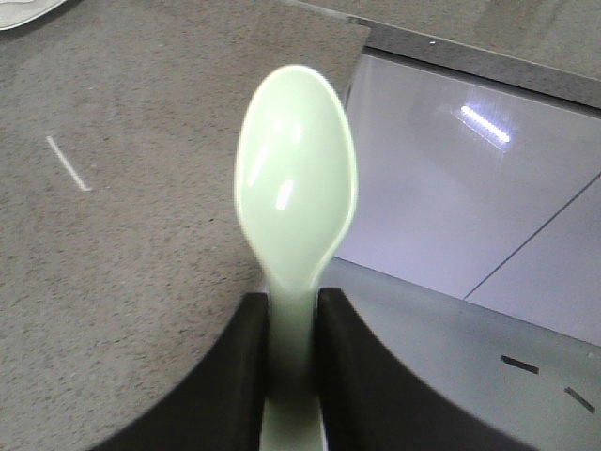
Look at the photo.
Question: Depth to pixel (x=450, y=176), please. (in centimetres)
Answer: Roughly 81.2 cm.

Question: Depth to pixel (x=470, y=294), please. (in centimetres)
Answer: Roughly 114.3 cm.

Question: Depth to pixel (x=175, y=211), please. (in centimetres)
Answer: Roughly 44.3 cm.

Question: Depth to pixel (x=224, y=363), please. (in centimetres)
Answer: Roughly 8.2 cm.

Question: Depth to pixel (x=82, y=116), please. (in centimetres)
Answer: Roughly 50.1 cm.

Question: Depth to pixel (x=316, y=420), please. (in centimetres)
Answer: Roughly 11.2 cm.

